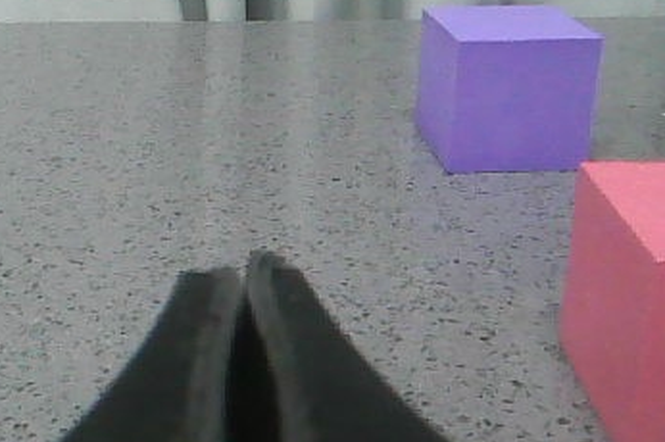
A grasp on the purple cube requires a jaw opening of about 3 in.
